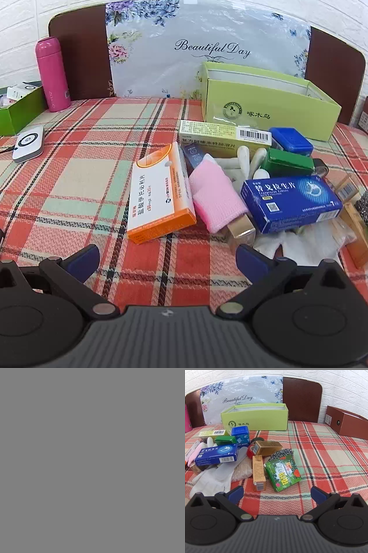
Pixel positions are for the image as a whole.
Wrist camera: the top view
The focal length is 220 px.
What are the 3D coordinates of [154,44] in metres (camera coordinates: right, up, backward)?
(-0.060, 0.317, -0.413)

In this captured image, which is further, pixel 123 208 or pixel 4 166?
pixel 4 166

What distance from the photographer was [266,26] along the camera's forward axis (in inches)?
14.53

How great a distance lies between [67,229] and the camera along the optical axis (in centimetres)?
20.8

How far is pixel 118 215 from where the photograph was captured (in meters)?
0.23

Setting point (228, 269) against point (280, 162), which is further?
point (280, 162)

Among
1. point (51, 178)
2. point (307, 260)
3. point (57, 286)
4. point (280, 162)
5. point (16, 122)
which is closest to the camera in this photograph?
point (57, 286)

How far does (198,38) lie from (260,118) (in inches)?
9.06

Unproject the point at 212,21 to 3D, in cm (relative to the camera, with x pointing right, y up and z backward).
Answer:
(7.1, 35.8, -37.3)

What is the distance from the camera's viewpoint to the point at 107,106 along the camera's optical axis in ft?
1.45

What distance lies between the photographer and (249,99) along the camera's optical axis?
0.34m

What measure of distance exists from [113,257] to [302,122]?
1.293ft

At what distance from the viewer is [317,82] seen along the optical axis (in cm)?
44.1

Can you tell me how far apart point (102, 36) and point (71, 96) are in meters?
0.19

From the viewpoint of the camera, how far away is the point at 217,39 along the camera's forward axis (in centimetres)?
40.3

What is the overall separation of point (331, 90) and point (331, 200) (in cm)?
44.8

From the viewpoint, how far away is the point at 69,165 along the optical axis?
286 millimetres

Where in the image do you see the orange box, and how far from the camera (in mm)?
(160,197), 206 mm
